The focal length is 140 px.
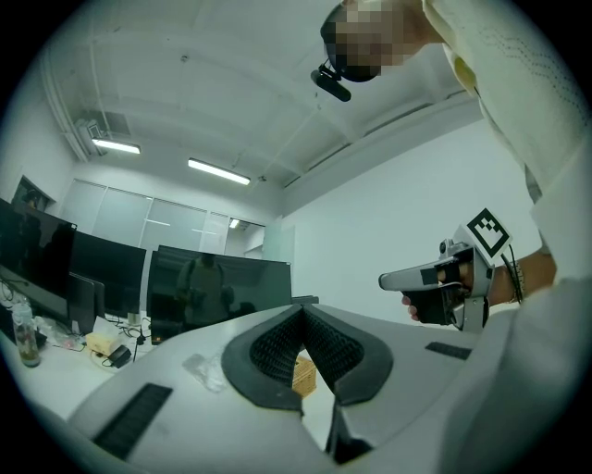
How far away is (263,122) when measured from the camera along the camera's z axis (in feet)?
6.651

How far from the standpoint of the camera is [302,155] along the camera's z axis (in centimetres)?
284.5

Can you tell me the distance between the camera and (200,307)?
43.2 cm

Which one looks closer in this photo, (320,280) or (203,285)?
(203,285)

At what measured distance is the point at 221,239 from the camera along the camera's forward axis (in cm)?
276.1

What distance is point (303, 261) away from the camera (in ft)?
7.973

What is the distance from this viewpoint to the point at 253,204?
3393 mm

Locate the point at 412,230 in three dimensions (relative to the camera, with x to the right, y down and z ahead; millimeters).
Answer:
(1171, -64, 1210)

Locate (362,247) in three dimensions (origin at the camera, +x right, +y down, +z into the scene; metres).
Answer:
(0.792, 0.142, 1.648)

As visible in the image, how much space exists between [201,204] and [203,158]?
105.1 cm

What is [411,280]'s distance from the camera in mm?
142

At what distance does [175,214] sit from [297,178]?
117.55 inches

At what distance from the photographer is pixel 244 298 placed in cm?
55.3

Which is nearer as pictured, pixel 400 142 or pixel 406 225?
pixel 406 225

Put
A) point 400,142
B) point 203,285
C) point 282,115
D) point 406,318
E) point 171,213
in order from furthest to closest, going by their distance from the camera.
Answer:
point 171,213
point 282,115
point 400,142
point 406,318
point 203,285

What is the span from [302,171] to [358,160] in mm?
1375

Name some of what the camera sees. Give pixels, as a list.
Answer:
- wicker box (303, 375)

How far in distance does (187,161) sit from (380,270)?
4160 millimetres
